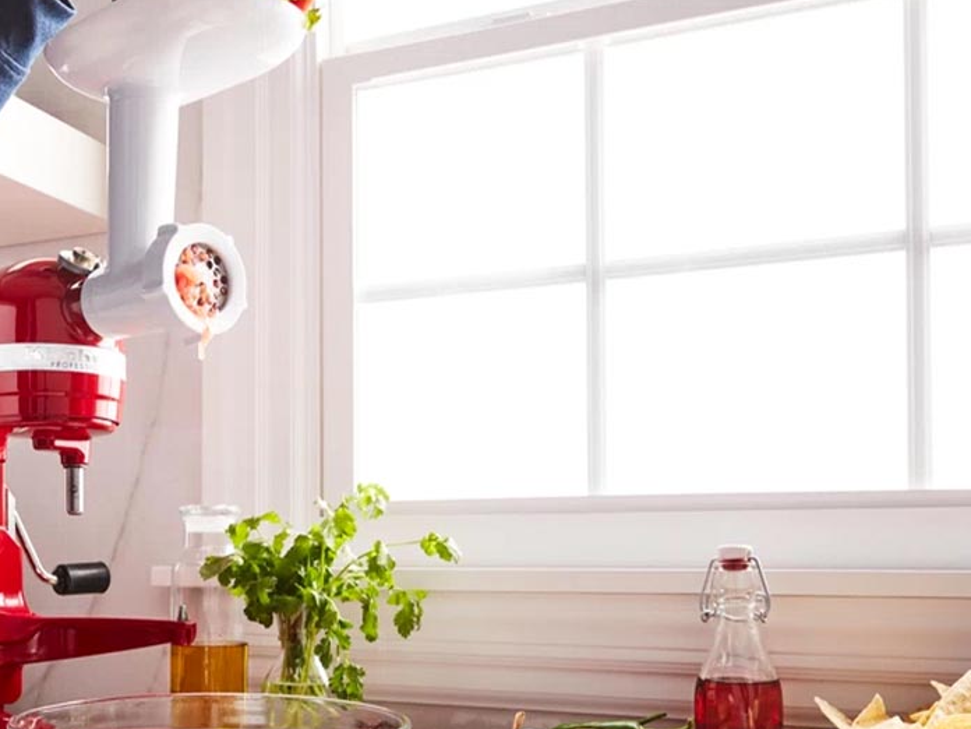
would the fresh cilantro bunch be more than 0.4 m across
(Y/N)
N
